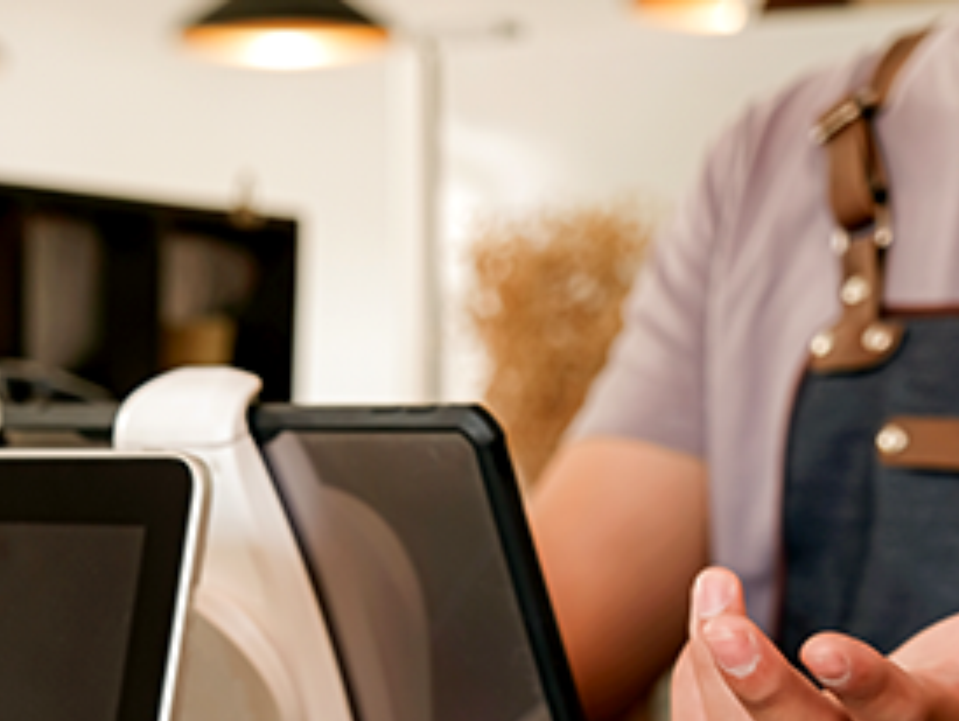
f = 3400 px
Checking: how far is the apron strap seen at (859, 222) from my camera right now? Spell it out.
One hundred thirty-seven centimetres
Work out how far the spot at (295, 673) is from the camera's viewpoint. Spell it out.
One hundred twelve centimetres
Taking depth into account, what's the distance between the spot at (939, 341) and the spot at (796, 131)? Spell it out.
Twelve centimetres
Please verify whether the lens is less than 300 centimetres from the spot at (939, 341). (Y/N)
Y
